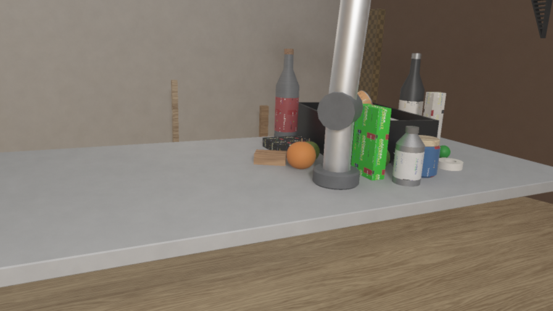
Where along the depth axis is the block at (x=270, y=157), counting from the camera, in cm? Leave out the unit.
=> 109.6
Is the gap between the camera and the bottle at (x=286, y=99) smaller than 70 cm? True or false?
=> false
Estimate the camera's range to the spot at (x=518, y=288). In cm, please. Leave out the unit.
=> 225.2
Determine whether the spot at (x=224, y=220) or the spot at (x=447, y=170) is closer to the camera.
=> spot at (x=224, y=220)
